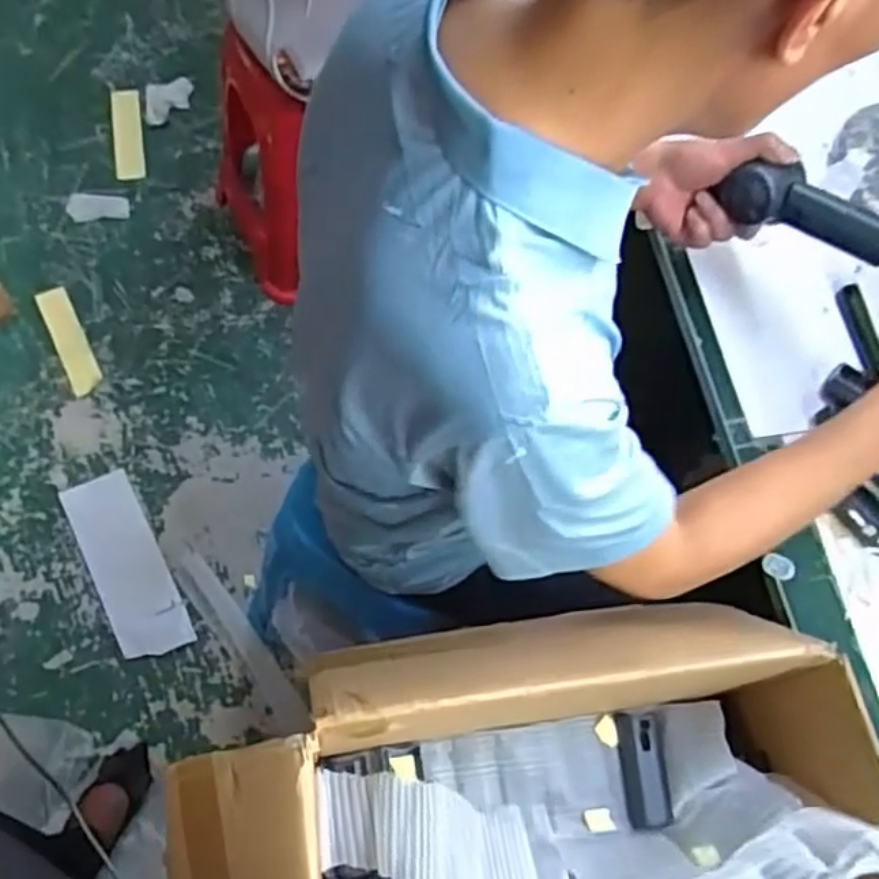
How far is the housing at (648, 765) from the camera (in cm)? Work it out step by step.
Edge pixels: (636, 714), (651, 830)
Real size ≈ 10.9 cm
Size in the image = √((651 - 636)² + (830 - 714)²) = 117 px
Focal length ≈ 810 px
Depth = focal length × real size / size in the image = 810 × 10.9 / 117 = 75.5 cm
